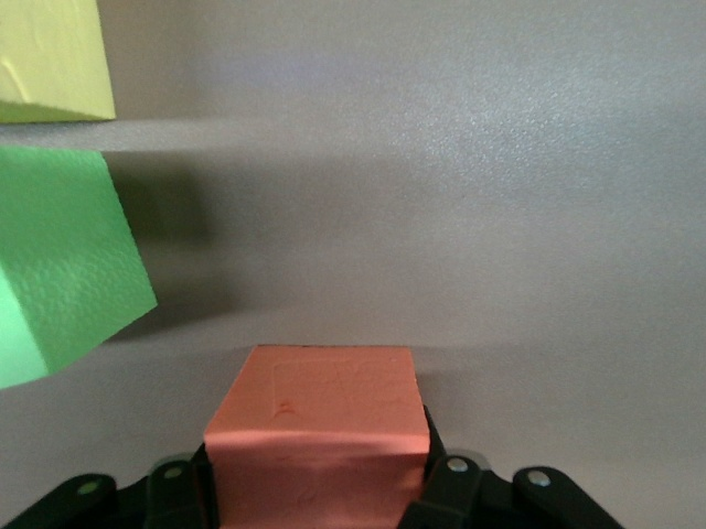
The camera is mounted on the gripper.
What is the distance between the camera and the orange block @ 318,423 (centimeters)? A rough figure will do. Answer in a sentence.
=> I'd estimate 12 cm.
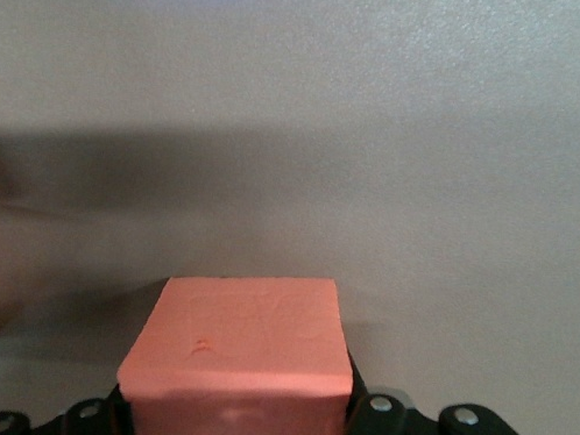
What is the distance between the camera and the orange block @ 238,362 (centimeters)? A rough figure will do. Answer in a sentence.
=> I'd estimate 12 cm.
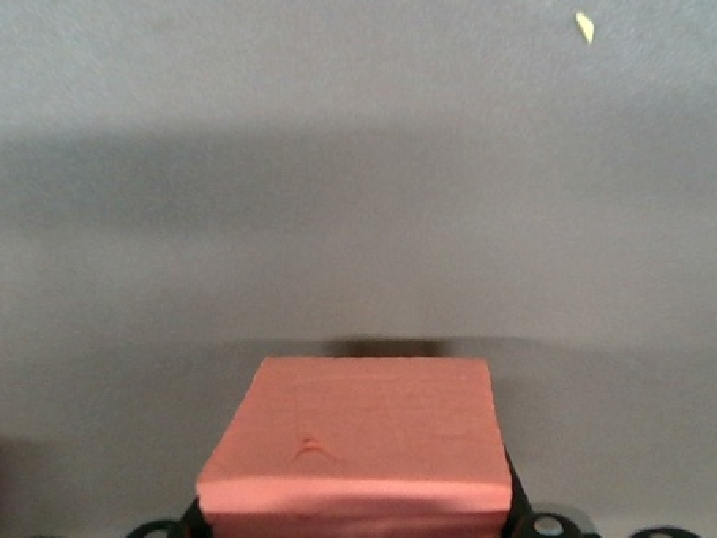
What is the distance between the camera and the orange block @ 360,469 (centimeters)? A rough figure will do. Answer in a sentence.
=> I'd estimate 12 cm.
